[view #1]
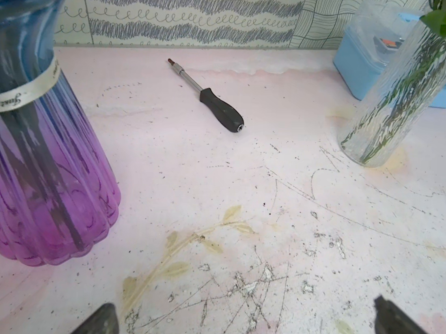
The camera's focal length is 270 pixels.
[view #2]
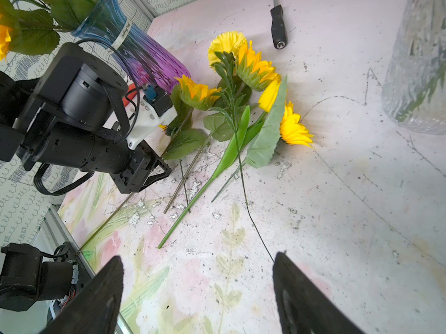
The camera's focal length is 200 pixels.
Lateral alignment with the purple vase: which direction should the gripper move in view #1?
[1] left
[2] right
1
